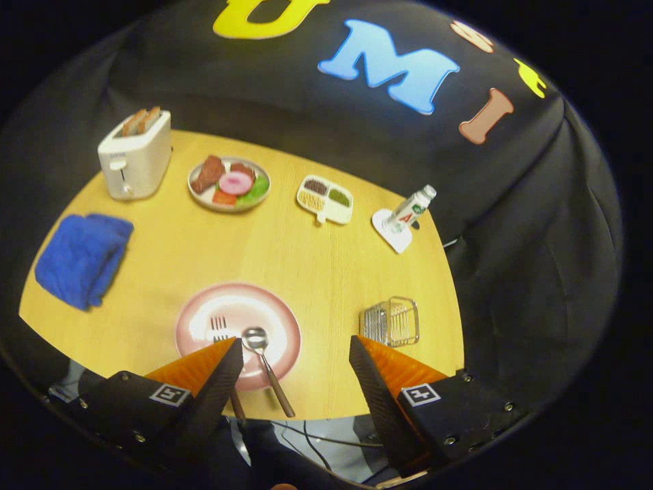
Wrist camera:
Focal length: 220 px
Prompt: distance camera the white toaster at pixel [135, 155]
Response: 27 centimeters.

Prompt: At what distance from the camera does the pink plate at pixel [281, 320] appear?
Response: 36 centimeters.

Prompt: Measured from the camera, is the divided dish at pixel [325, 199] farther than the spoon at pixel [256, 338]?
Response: Yep.

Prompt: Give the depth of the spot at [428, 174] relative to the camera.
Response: 77 centimeters.

